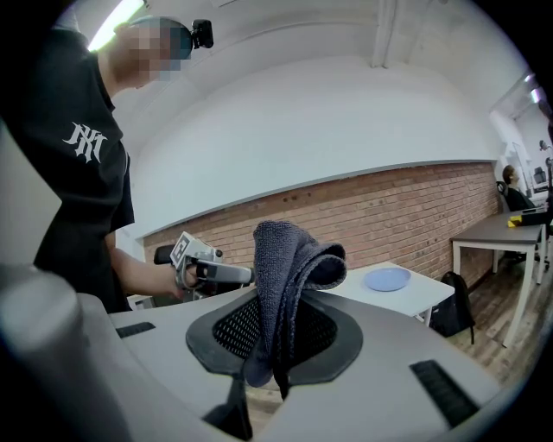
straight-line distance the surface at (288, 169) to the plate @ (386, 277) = 0.90 m.
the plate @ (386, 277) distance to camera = 0.54 m.
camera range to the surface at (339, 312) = 0.06 m.
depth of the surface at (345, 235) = 0.88 m.
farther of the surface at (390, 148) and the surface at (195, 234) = The surface at (195, 234).
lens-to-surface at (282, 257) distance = 0.08 m.
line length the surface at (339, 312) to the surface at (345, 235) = 0.94 m.
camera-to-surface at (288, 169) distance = 0.88 m.
